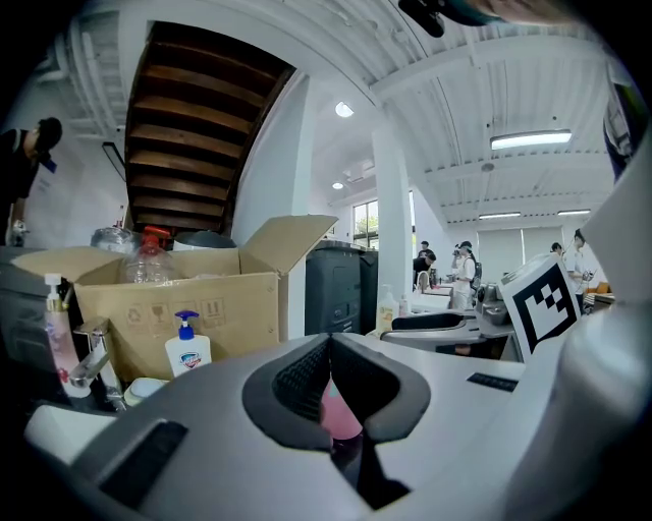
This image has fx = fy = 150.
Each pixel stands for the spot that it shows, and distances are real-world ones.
> How far is the point at (200,290) away from the point at (408,264)?
1228 millimeters.
> For this image, is the camera closer to the point at (410,164) or not, when compared with the white column @ (392,225)?
No.
